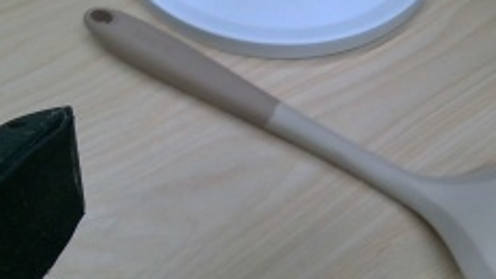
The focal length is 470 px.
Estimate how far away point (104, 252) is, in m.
0.20
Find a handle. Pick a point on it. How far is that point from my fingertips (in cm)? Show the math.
Where the fingertips would meet: at (305, 135), depth ≈ 11.2 cm
Handle: at (138, 43), depth ≈ 24.2 cm
Ahead = object depth - fingertip depth = 24.2 - 11.2 = 13.0 cm
Right of the fingertips ≈ -7.5 cm
Down from the fingertips ≈ -4.5 cm
Distance = √(ahead² + right² + down²) = √(13.0² + (-7.5)² + (-4.5)²) = 15.7 cm
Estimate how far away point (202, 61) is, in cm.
23.9
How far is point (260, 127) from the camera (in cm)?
23.7
